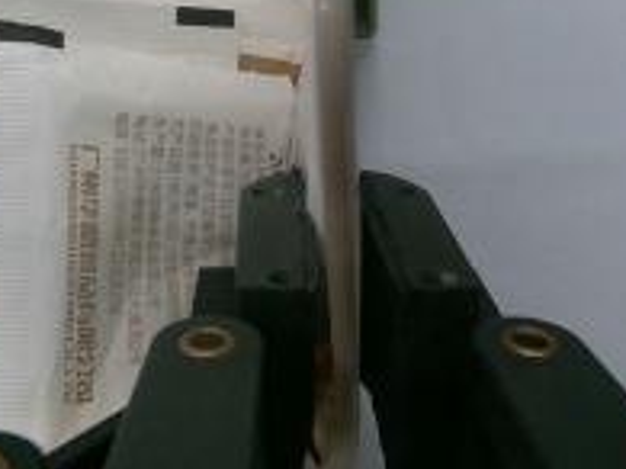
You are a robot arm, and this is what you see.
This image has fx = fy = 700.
viewer distance to the spot at [614, 187] (cm) = 16.4
camera-to-spot at [476, 11] distance (cm) = 19.9
the spot at [27, 319] z distance from camera (cm) = 8.1
